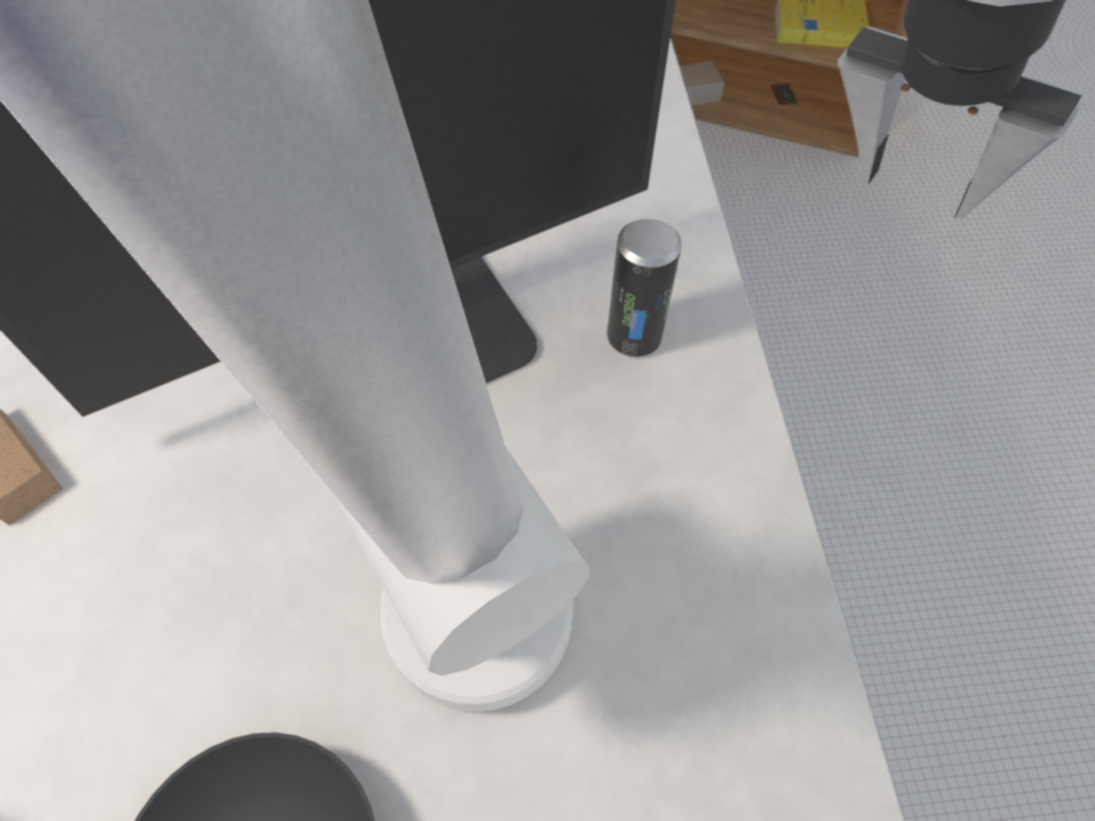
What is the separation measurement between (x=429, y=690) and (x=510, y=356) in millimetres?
310

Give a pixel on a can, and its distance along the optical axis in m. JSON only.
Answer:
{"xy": [642, 285], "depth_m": 0.662}

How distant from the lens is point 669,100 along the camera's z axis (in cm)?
95.1

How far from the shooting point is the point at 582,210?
29.22 inches

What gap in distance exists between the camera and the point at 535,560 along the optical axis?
430 mm

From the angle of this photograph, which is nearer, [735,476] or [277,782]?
[277,782]

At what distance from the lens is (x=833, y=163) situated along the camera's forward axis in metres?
2.03

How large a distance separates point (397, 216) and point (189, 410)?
1.912ft

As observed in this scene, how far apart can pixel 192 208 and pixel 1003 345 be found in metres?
1.89

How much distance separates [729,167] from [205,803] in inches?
73.20

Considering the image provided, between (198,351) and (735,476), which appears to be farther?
(735,476)

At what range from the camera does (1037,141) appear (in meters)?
0.38

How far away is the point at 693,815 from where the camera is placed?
1.802 ft

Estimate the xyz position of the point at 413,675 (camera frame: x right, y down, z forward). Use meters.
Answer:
(-0.095, 0.188, 0.564)

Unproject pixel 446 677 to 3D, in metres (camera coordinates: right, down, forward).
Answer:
(-0.071, 0.189, 0.563)

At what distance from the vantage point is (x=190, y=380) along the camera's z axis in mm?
736

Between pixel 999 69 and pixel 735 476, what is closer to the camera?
pixel 999 69

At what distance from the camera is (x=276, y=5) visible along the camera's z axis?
0.15 metres
